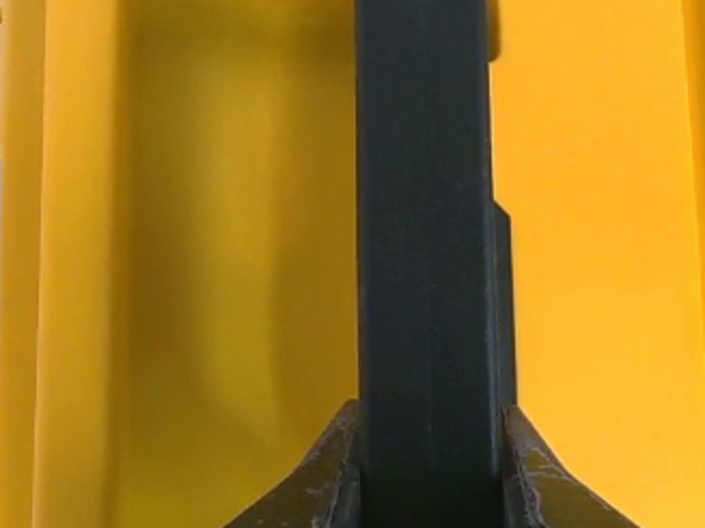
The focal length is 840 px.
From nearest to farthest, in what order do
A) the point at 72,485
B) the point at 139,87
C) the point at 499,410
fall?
1. the point at 499,410
2. the point at 72,485
3. the point at 139,87

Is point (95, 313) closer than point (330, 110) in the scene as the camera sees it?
Yes

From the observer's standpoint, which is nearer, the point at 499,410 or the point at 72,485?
the point at 499,410

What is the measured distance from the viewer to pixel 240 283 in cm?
16.8

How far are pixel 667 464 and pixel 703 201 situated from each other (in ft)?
0.19

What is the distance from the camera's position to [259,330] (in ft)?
0.55

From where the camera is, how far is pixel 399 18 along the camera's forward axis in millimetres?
125

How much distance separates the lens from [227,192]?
17.1 centimetres

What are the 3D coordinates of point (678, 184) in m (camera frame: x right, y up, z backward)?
(0.071, 0.017, -0.175)

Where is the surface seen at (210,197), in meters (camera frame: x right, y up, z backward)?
(-0.027, 0.013, -0.170)

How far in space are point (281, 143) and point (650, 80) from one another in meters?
0.08

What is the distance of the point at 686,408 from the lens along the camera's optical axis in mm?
169

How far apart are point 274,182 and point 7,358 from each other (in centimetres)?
5.9

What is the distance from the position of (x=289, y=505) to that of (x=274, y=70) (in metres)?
0.10

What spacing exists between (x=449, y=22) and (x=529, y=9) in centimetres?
5.9

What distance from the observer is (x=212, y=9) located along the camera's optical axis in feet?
0.57

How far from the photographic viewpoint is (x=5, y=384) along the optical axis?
156 millimetres

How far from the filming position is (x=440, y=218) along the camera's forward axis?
119 millimetres

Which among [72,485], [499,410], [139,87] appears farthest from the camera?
[139,87]

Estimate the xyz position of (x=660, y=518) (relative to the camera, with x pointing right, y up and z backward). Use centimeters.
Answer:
(6.4, -5.3, -16.4)

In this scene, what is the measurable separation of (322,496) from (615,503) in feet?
0.29

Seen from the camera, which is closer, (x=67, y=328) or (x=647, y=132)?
(x=67, y=328)

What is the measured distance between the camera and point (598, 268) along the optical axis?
0.557 ft
